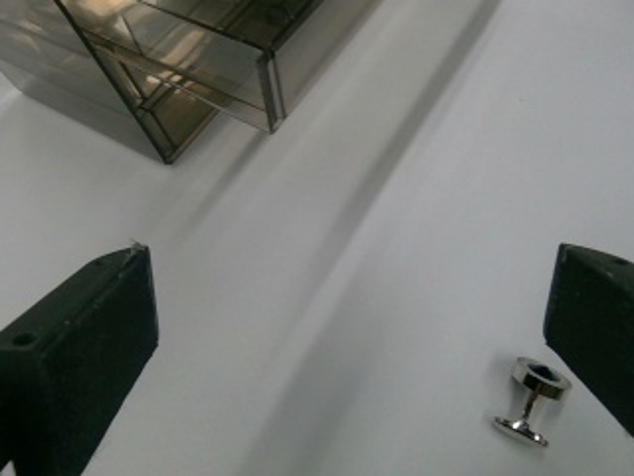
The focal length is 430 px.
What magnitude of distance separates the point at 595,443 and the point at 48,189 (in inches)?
10.68

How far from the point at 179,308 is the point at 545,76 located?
21.7 centimetres

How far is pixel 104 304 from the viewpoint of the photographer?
2.84 inches

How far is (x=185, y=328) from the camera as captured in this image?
18.3cm

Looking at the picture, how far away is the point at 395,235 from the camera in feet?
0.634

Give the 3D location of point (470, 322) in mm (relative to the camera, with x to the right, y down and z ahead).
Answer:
(61, 33, 172)

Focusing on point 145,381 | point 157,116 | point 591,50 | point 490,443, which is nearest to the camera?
point 490,443

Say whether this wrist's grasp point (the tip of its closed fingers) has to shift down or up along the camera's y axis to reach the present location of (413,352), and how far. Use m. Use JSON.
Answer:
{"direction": "down", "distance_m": 0.037}

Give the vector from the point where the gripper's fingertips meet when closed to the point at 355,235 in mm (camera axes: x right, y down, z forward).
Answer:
(11, -9, 82)

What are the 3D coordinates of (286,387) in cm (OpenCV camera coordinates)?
(-1.2, 5.8, 16.7)

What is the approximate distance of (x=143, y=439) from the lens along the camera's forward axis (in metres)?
0.163

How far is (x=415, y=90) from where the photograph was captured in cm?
23.2

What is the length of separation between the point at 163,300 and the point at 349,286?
83 mm

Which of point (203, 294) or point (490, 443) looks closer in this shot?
point (490, 443)

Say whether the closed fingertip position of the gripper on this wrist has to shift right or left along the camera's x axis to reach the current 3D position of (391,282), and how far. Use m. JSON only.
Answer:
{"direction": "right", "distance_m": 0.025}

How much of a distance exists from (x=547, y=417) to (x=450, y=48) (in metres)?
0.193

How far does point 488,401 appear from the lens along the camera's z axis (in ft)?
0.517

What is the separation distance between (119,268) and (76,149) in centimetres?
19.6

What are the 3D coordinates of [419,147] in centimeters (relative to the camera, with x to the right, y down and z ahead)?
(5.0, -4.5, 21.4)

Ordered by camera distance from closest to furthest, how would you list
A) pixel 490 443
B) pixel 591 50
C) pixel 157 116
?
pixel 490 443 → pixel 157 116 → pixel 591 50

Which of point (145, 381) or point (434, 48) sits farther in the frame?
point (434, 48)

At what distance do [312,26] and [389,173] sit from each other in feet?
0.290

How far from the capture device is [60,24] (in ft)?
0.508

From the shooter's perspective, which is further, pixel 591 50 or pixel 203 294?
pixel 591 50

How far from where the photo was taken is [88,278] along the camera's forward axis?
0.077 meters

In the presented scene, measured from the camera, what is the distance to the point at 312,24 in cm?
13.6

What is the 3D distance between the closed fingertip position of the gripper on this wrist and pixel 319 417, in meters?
0.076
